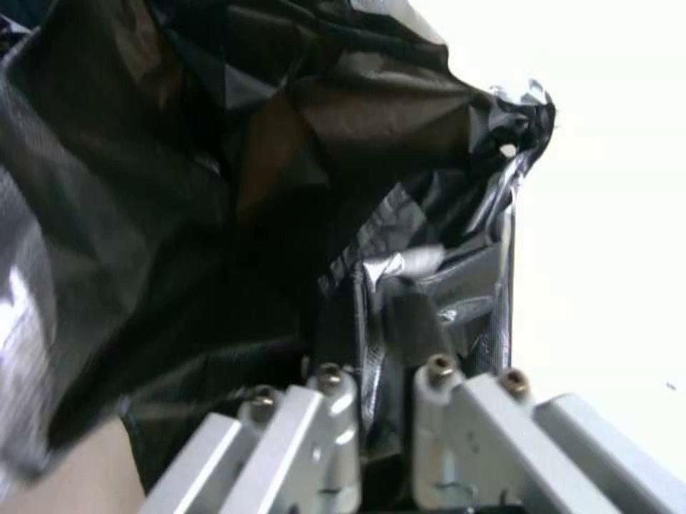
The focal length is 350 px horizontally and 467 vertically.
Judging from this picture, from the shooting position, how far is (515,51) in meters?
0.294

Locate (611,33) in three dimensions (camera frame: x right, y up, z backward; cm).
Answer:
(20.8, 13.2, -26.8)

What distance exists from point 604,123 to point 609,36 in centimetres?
5.4

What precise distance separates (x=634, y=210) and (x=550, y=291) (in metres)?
0.071

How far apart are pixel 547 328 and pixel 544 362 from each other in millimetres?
19

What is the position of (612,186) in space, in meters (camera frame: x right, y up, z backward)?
(0.198, 0.041, -0.255)

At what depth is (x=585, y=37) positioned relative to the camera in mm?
275

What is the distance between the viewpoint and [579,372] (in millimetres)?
246

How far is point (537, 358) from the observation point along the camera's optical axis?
25.6 centimetres

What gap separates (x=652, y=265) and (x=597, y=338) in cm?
5.2

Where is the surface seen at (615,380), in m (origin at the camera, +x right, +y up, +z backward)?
(0.187, -0.062, -0.238)

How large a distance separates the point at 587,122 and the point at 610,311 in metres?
0.109

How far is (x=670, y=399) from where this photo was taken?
227 mm

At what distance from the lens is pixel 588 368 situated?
0.802ft

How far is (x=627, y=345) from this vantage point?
0.238 metres

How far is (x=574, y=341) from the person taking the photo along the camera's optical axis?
25.0 cm

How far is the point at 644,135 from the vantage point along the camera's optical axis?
0.827 ft

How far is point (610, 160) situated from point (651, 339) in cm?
9.9
